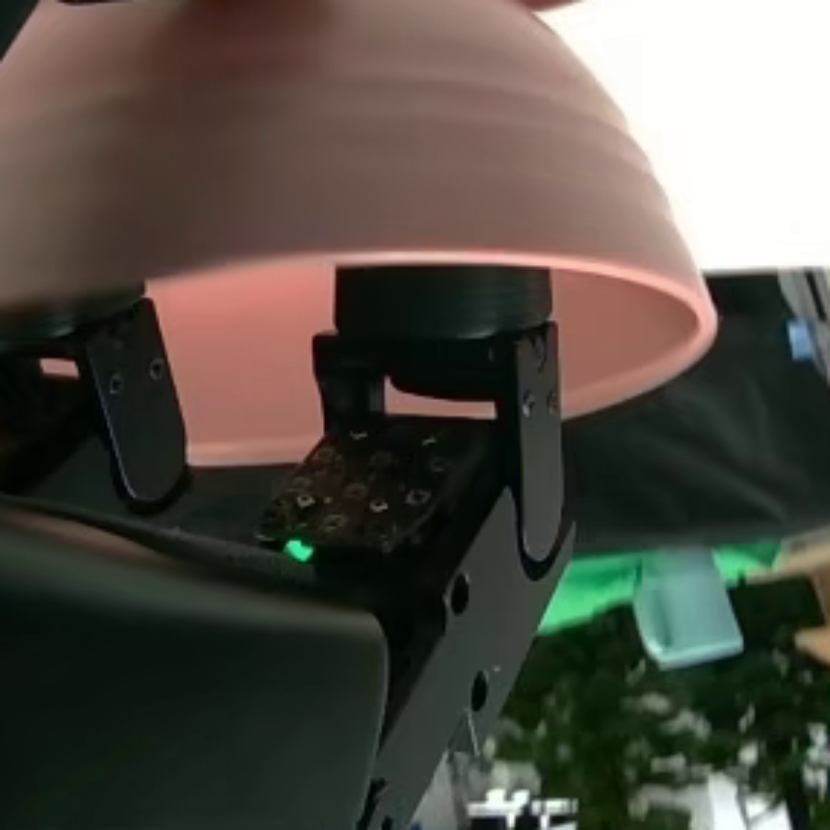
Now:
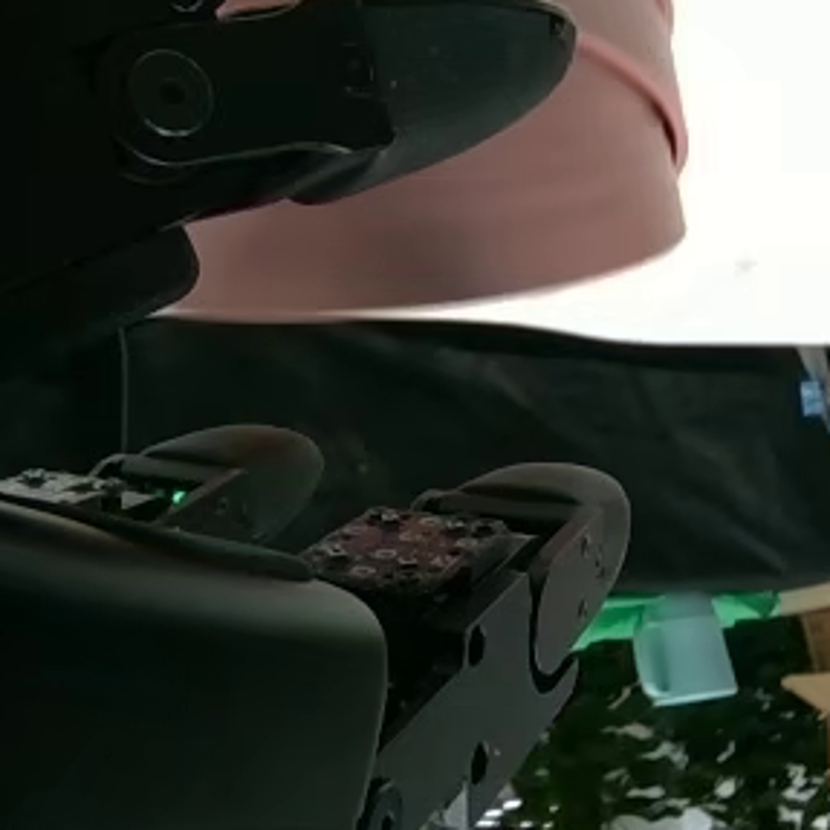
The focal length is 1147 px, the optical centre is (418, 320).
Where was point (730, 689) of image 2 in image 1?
[735, 642]
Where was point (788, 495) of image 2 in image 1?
[781, 440]
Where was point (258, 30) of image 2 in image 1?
on the gripper
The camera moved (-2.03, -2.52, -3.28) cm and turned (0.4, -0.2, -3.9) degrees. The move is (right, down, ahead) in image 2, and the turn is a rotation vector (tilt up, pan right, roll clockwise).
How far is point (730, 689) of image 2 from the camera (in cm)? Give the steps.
Same point in image 1: (735, 642)
Lens distortion: small
Without the rotation = (735, 642) rotated by (-0.4, 0.2, 3.9) degrees = (717, 672)
Parallax in y = 672 - 689 = -17 px
Pixels from centre = 672 - 320 = 352 px
Depth = (focal length * move down - pixels from centre * move ahead) / parallax = (1147 * (-2.52) - 352 * (-3.28)) / (-17) = (-2890.44 - (-1154.56)) / (-17) = -1735.88 / (-17) = 102.1 cm
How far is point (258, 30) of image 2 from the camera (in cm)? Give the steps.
Same point in image 1: it moves with the camera, so can't triangulate
Estimated depth ~ 9.7 cm
